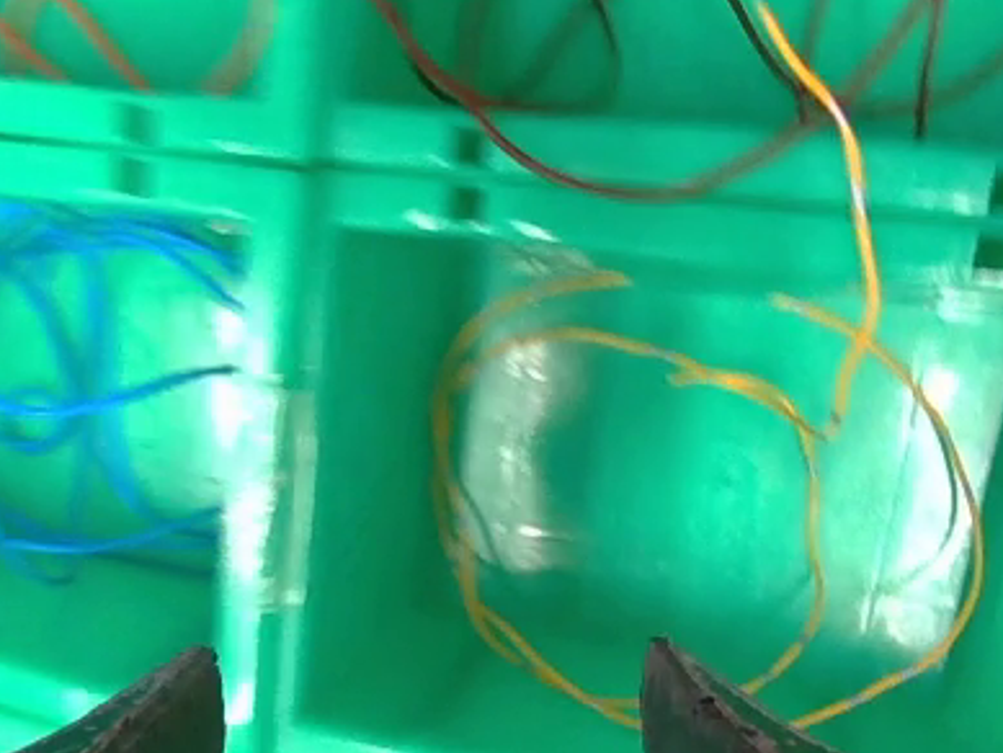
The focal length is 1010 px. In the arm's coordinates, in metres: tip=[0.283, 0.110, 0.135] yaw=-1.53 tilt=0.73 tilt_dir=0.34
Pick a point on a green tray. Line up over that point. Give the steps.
Green tray: at (645, 498)
Where the gripper would land: (556, 523)
Error right in the picture ~ 0.023 m
Error up in the picture ~ 0.008 m
Picture right, in the arm's axes = (cos(yaw), sin(yaw)) = (cos(-1.53), sin(-1.53)) = (0.041, -0.999)
Picture up, in the arm's axes = (-sin(yaw), cos(yaw)) = (0.999, 0.041)
Move = error right * picture right + error up * picture up = 0.023 * (0.041, -0.999) + 0.008 * (0.999, 0.041) = (0.009, -0.023) m
Target = tip + move = (0.283, 0.110) + (0.009, -0.023) = (0.292, 0.087) m
Distance to move = sqrt(0.009**2 + (-0.023)**2) = 0.025 m
Already lined up (within 0.02 m)? 0.025 >= 0.02, so no
